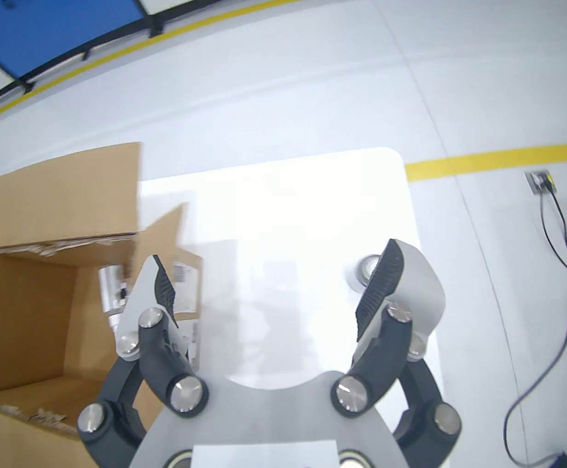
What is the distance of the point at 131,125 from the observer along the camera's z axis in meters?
1.40

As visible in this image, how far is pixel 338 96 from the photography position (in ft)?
3.98

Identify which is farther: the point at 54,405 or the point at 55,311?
the point at 55,311

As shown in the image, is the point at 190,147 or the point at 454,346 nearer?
the point at 454,346

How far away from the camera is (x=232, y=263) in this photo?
1.314 ft

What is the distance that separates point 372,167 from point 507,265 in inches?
34.07

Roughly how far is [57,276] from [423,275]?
0.59 m

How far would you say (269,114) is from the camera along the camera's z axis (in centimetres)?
125.3

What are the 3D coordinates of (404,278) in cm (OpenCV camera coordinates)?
(4.1, 1.5, 7.5)

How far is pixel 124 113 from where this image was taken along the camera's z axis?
145.8 centimetres

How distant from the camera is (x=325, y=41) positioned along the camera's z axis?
136.0 centimetres

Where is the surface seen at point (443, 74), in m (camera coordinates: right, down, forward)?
(0.902, -0.895, 1.154)

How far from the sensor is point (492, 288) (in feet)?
2.66

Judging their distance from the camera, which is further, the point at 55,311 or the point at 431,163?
the point at 431,163

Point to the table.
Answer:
(290, 197)

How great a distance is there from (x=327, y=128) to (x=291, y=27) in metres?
0.94

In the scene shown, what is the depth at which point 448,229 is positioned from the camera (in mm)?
900

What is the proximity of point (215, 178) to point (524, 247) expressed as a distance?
1183 mm

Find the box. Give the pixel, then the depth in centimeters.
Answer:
(42, 284), 37.8 centimeters
